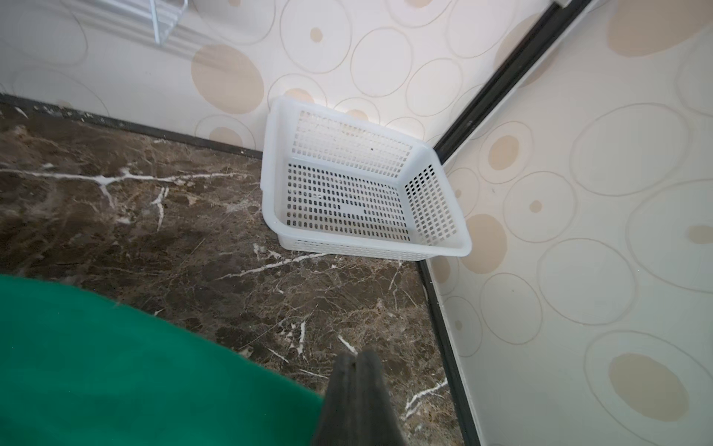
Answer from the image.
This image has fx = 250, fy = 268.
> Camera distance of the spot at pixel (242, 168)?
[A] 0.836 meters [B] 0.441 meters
B
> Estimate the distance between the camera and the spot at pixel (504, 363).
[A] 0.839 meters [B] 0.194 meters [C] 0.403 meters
C
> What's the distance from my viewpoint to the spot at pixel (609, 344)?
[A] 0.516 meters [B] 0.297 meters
B
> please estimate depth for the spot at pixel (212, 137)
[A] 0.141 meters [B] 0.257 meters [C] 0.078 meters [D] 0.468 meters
D
